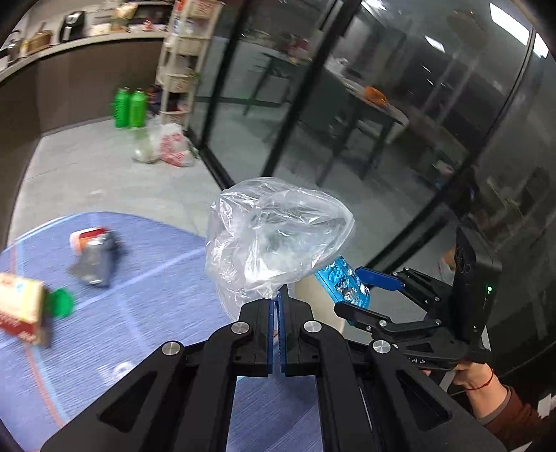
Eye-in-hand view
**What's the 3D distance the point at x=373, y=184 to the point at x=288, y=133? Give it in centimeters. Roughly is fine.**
roughly 41cm

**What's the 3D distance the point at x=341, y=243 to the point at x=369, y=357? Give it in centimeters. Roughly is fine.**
roughly 7cm

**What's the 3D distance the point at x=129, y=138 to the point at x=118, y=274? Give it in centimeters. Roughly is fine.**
roughly 153cm

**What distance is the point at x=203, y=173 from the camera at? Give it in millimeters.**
Somewhere near 1280mm.

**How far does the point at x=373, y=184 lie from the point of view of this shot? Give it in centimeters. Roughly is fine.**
61cm or so.

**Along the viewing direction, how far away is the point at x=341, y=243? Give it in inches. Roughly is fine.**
Depth: 5in.

